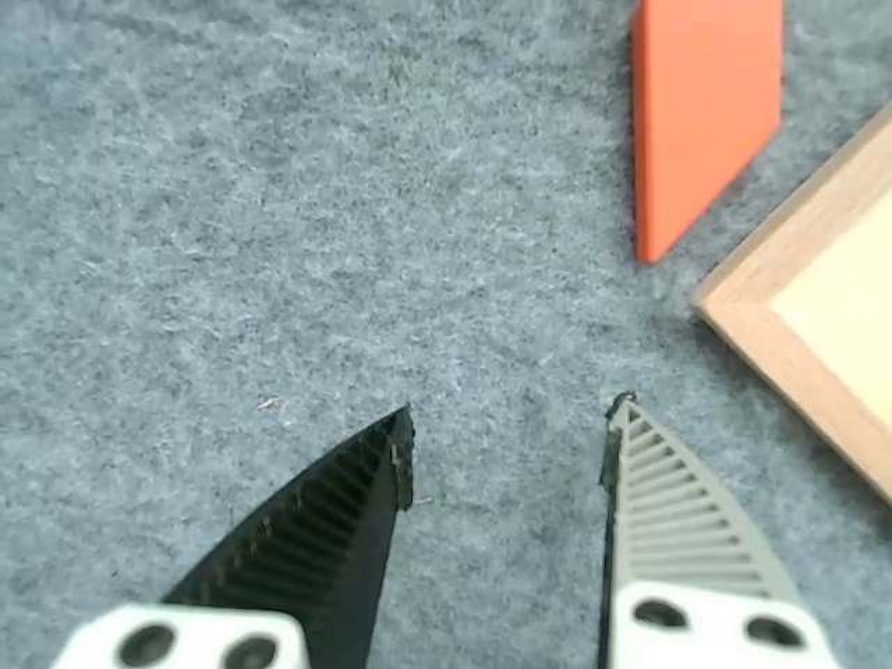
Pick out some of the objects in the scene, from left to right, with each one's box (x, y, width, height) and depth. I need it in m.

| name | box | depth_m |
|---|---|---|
| orange block | [633, 0, 150, 263] | 0.115 |
| wooden tray | [695, 105, 197, 395] | 0.130 |

